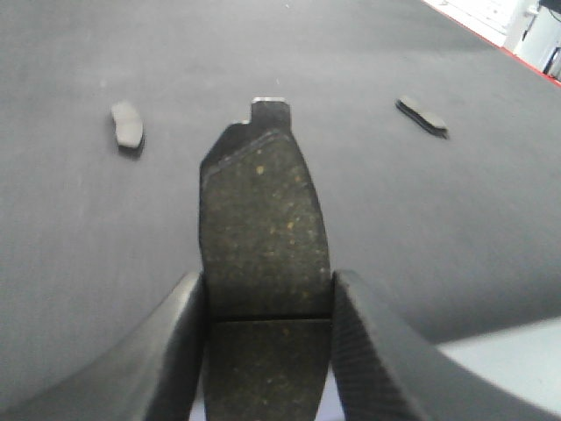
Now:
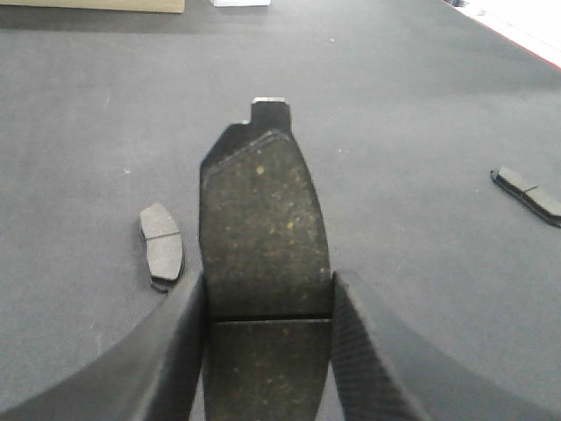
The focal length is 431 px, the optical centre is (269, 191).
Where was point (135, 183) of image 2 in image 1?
[109, 92]
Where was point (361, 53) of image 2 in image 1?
[311, 16]
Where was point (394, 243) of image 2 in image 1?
[308, 139]
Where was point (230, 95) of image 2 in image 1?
[192, 39]
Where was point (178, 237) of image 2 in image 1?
[140, 121]
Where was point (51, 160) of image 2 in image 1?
[42, 74]
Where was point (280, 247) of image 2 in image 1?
moved
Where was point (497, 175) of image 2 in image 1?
[400, 102]
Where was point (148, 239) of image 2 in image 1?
[117, 123]
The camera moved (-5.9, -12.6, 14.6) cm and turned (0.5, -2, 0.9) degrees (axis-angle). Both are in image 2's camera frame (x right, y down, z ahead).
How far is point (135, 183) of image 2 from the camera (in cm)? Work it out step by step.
In image 1: (109, 92)
Lens distortion: small
Corrected for the turn = (109, 92) rotated by (-0.5, 2, -0.9) degrees = (125, 100)
Disparity in y = 100 − 183 = -83 px
Pixels from centre = 100 − 191 = -91 px
Depth = (focal length × move down − pixels from centre × move ahead) / disparity = (431 × (-12.6) − (-91) × 14.6) / (-83) = (-5430.6 − (-1328.6)) / (-83) = -4102 / (-83) = 49.4 cm
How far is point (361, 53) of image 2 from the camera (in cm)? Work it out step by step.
In image 1: (311, 16)
Lens distortion: small
Corrected for the turn = (311, 16) rotated by (-0.5, 2, -0.9) degrees = (323, 19)
Disparity in x = 323 − 361 = -38 px
Pixels from centre = 323 − 269 = 54 px
Depth = (focal length × move right − pixels from centre × move ahead) / disparity = (431 × (-5.9) − 54 × 14.6) / (-38) = (-2542.9 − 788.4) / (-38) = -3331.3 / (-38) = 87.7 cm
